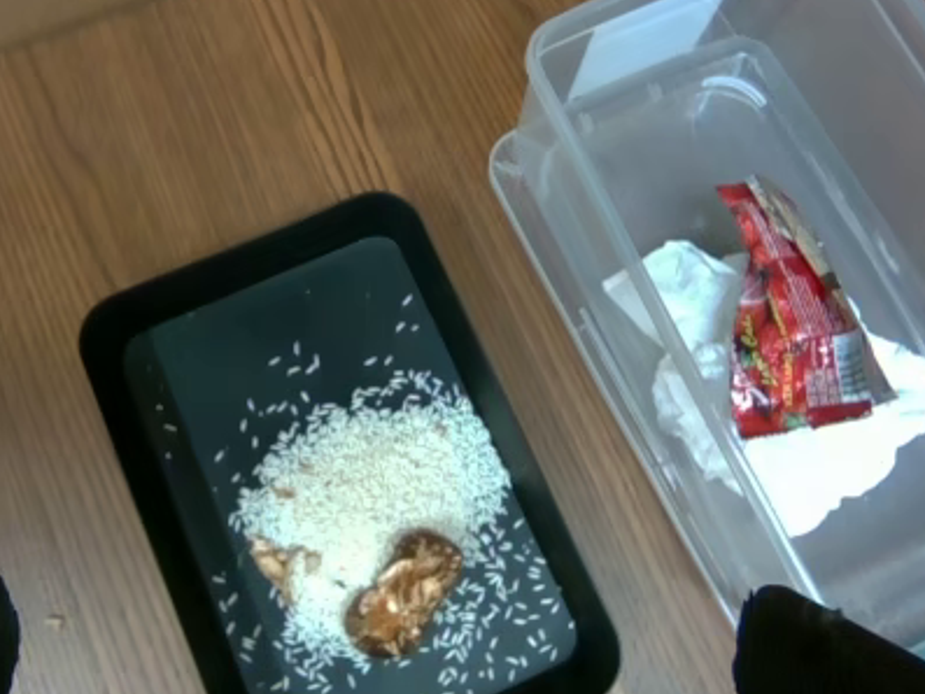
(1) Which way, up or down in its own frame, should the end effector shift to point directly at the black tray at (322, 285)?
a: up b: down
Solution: b
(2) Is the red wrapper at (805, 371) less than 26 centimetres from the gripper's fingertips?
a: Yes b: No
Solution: b
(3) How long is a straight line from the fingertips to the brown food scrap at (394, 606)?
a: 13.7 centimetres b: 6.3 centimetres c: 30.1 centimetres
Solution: c
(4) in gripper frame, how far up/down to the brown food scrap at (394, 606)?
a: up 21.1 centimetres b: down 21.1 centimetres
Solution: b
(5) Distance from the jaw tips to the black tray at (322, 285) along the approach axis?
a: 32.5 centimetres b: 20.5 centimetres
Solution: a
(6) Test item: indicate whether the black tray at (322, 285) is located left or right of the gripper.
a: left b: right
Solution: a
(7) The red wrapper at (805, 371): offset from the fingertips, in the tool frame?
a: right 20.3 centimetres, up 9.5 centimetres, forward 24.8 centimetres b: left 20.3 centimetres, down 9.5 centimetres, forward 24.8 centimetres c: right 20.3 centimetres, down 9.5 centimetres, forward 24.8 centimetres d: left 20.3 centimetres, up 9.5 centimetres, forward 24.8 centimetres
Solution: c
